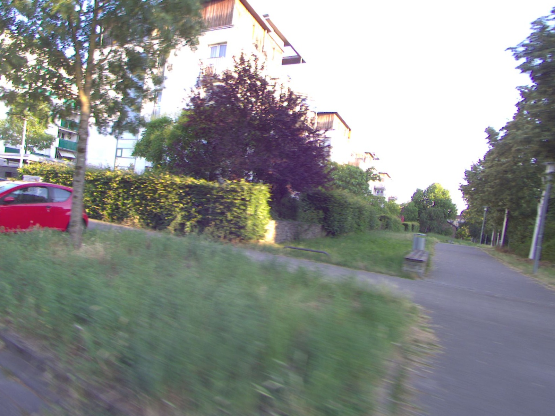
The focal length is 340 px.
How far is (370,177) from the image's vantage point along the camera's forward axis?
106 feet

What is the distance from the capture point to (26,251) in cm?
543

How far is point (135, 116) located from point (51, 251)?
3.54 meters

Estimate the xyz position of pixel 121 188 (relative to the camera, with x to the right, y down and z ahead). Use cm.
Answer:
(-642, -78, 1380)

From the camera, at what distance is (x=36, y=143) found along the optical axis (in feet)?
93.7

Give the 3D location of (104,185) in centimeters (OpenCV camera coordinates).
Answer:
(-738, -94, 1429)

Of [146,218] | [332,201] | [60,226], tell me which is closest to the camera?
[60,226]

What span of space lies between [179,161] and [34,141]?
66.9 feet

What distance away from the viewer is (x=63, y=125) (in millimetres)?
8116

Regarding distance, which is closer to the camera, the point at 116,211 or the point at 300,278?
the point at 300,278

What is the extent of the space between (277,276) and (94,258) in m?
3.41

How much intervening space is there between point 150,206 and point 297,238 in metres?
6.23

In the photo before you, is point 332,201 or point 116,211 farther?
point 332,201

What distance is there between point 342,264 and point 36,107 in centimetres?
778

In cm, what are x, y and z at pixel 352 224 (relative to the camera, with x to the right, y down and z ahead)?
(476, 101, 2207)

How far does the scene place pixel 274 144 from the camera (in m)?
14.0

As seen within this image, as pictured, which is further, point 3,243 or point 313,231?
point 313,231

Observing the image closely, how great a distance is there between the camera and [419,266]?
909cm

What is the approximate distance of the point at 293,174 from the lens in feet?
47.3

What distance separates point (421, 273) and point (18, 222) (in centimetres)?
1016

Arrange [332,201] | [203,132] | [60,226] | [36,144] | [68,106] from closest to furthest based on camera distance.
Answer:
1. [68,106]
2. [60,226]
3. [203,132]
4. [332,201]
5. [36,144]

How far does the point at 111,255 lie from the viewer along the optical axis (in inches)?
235

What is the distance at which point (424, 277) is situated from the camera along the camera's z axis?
914cm
